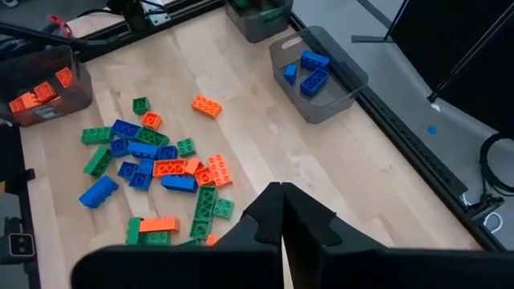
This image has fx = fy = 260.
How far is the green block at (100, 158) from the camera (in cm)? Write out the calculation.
Actual span ≈ 6.1 cm
Edges: (91, 174), (108, 148)
Span in the image = √((108 - 91)² + (174 - 148)²) = 31 px
Depth = focal length × actual span / span in the image = 260 × 6.1 / 31 = 51.2 cm
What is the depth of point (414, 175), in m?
0.512
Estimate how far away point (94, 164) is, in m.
0.527
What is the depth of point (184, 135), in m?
0.580
